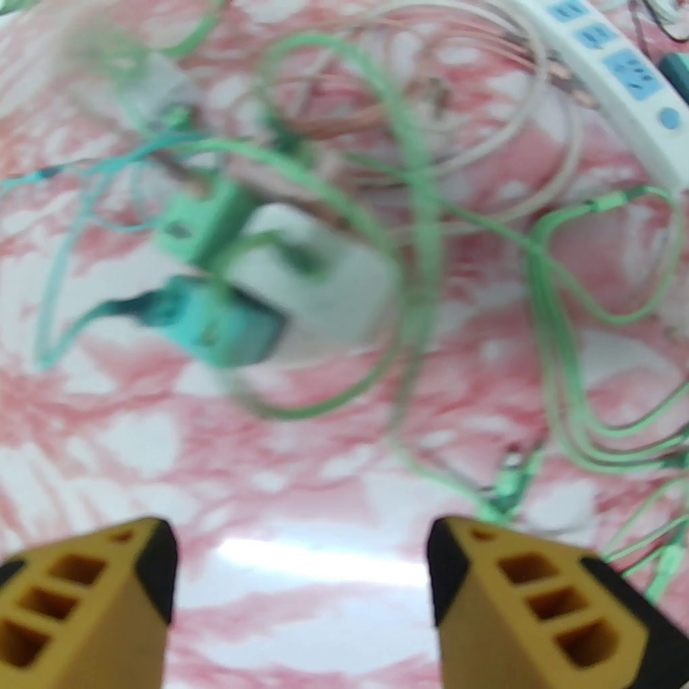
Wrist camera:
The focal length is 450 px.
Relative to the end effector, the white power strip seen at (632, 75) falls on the right.
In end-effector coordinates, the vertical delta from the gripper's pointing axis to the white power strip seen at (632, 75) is 5 in up.
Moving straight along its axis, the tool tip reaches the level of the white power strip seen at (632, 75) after 6 in.
